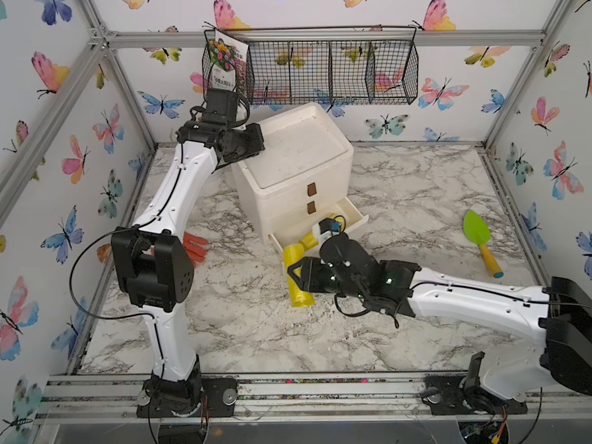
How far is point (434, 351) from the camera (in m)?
0.816
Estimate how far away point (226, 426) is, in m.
0.730
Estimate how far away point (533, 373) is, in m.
0.515
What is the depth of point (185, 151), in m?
0.593
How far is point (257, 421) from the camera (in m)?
0.729
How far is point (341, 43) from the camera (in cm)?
94.6
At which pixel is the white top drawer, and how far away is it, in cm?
(311, 187), 85.4 cm
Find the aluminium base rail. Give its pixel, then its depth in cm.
(57, 399), 76.1 cm
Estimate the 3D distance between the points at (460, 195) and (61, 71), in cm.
112.7
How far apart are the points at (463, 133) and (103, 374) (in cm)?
125.2
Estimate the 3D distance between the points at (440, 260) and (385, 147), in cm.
43.6
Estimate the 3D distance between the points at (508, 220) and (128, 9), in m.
1.204
